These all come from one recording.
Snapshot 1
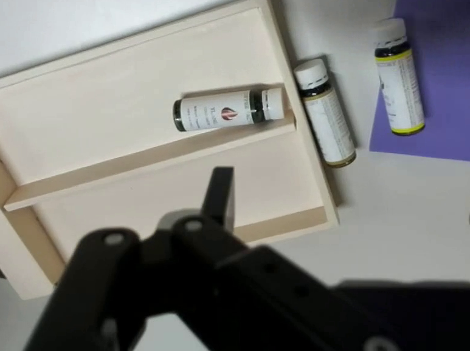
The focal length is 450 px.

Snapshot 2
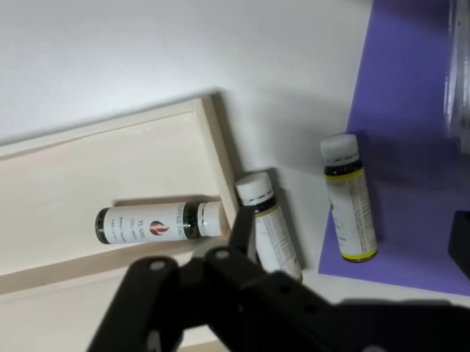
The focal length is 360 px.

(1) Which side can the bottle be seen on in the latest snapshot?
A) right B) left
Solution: A)
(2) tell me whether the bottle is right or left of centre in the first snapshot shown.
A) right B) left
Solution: A)
